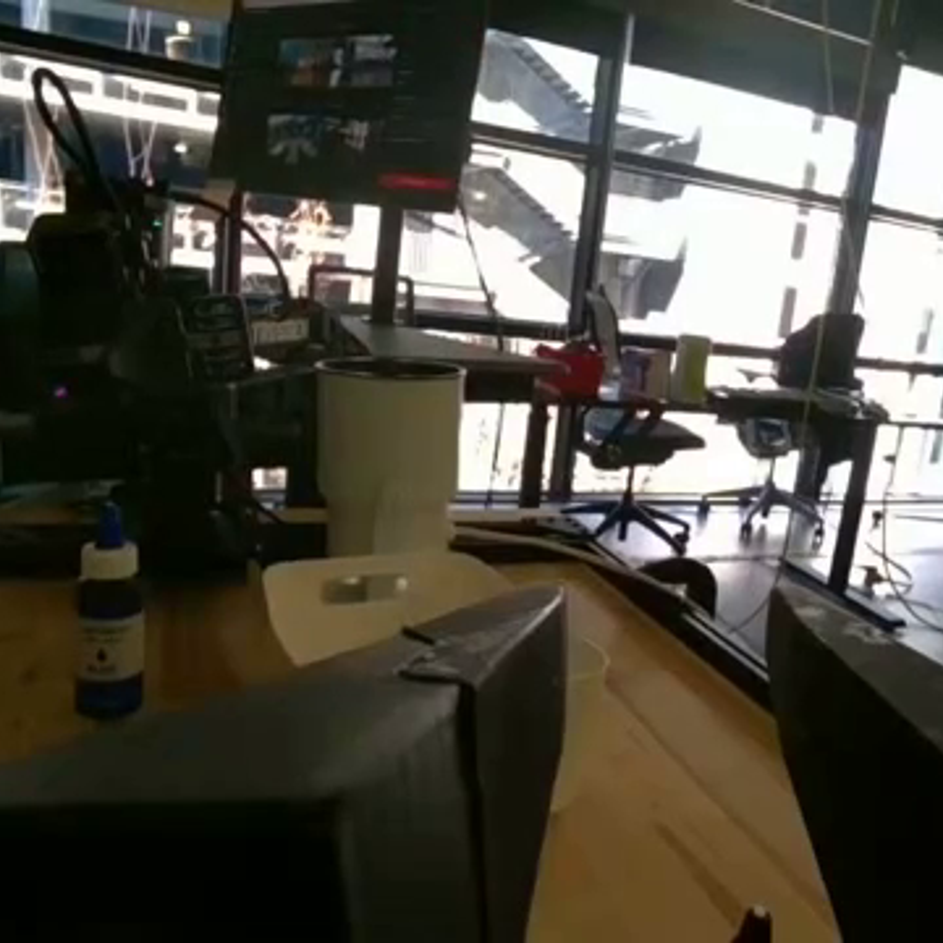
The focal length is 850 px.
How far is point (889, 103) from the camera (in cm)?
418.3
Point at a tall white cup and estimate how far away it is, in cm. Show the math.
Pixel: (391, 402)
Edges: (318, 458), (457, 458)
Size in the image = 457 - 318 = 139 px
Real size ≈ 10.3 cm
Depth = focal length · real size / size in the image = 850 · 10.3 / 139 = 63.0 cm
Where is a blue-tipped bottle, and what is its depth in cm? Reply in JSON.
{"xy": [106, 598], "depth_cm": 45.7}
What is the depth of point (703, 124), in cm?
395.9
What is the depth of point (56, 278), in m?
0.524
